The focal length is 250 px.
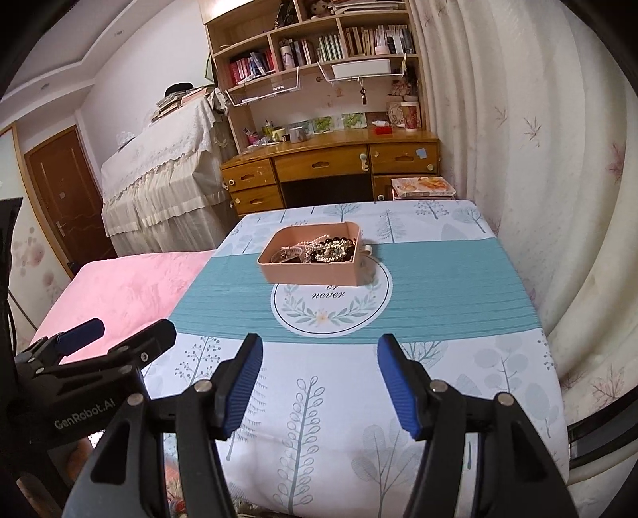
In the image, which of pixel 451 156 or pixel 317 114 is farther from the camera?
pixel 317 114

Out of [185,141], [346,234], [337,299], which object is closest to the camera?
[337,299]

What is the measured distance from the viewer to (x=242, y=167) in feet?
3.985

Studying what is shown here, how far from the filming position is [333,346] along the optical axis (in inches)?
12.47

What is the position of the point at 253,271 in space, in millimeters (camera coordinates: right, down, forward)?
(-136, -5, 484)

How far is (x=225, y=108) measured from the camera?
1160mm

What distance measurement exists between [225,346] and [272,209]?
45.10 inches

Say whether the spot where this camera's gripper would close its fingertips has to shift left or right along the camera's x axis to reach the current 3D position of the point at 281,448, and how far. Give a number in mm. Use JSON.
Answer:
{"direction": "left", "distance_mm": 45}

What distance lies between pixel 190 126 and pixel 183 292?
1142mm

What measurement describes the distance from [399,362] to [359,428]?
0.191 meters

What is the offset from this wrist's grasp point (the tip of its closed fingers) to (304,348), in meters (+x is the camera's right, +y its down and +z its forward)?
(-0.023, 0.064, 0.194)

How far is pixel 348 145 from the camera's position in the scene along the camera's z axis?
1.038 metres

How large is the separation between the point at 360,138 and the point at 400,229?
829mm

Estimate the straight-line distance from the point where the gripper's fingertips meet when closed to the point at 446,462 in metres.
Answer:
0.093

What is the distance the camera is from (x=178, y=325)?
1.324 ft

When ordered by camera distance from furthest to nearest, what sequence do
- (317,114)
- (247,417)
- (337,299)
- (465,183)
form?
1. (317,114)
2. (465,183)
3. (337,299)
4. (247,417)

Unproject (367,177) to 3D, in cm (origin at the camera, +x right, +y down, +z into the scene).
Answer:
(24.0, -48.6, 114.4)

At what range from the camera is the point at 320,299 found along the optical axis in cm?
38.8

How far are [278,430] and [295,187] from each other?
1.332 m

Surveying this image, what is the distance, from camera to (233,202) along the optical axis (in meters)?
1.405

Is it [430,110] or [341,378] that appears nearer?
[341,378]

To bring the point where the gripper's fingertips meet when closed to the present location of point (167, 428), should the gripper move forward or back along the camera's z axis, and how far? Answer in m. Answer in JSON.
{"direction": "back", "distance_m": 0.070}

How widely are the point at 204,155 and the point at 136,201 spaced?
0.718m

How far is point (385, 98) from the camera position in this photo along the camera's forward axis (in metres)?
1.215

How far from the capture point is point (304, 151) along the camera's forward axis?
1.105 meters

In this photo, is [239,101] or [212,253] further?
[239,101]

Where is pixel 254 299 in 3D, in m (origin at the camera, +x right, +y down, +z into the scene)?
(-0.117, 0.044, 0.421)
